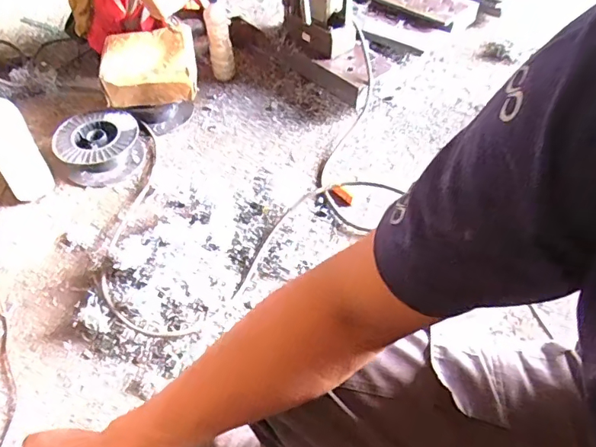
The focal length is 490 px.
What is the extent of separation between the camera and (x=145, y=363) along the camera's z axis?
3.724 ft

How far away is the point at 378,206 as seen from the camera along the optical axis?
1.498 m

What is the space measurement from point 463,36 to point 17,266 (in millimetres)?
1882

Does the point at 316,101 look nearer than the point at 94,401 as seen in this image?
No

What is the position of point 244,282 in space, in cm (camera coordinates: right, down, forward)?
(-14.5, 15.8, 129.9)

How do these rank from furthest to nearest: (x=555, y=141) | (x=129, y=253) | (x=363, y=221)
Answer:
1. (x=363, y=221)
2. (x=129, y=253)
3. (x=555, y=141)

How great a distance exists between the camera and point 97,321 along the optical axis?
1.145m

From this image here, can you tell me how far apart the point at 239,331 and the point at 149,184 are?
123.3 centimetres

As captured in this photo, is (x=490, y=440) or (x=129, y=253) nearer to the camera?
(x=490, y=440)

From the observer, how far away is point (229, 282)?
1.284m

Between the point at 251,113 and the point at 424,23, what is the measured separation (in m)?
0.842

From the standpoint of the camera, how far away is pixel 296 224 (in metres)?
1.404

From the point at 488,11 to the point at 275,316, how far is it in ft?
7.006

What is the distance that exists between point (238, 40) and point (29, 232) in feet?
3.638

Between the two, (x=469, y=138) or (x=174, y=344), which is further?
(x=174, y=344)

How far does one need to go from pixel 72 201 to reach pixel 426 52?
1466mm

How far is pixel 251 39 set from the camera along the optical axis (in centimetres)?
196.7

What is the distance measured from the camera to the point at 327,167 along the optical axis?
1.587 m

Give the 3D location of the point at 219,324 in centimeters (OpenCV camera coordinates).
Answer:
(-19.5, 25.2, 120.0)

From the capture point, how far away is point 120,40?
1649mm

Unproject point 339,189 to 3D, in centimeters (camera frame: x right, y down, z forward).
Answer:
(12.2, -10.0, 146.4)

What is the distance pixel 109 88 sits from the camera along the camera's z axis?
1.582m

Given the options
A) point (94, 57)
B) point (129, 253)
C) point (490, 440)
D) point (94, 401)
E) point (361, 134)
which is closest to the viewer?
point (490, 440)
